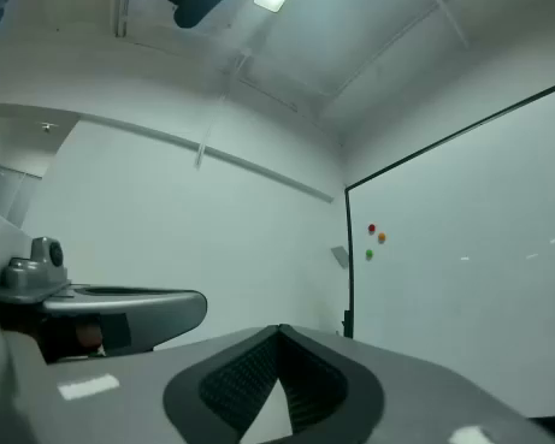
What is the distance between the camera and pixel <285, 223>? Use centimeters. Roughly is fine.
roughly 140 cm
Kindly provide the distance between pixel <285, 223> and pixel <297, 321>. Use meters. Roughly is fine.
roughly 0.73 m
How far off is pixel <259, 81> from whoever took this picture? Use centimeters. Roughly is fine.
roughly 172 cm
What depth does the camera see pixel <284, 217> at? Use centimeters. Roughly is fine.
roughly 141 cm
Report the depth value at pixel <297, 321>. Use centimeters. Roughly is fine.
roughly 115 cm
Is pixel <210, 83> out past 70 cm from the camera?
yep
